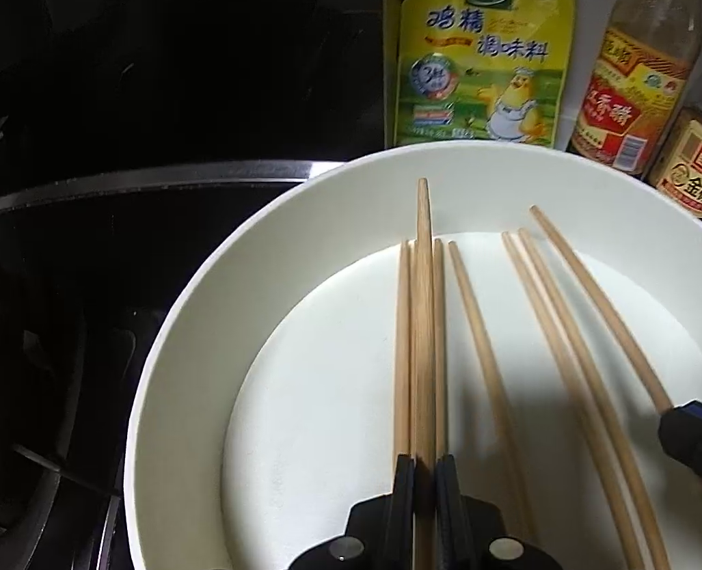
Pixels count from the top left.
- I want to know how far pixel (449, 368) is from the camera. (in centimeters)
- 18.1cm
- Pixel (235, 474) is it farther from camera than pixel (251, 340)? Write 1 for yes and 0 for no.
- 0
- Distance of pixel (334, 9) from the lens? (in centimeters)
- 21.6cm
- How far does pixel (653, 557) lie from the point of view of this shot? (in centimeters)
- 11.3cm
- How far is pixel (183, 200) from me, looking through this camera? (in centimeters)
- 32.6cm
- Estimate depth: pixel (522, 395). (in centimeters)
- 17.1cm
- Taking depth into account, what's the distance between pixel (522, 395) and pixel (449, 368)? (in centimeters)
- 3.6cm
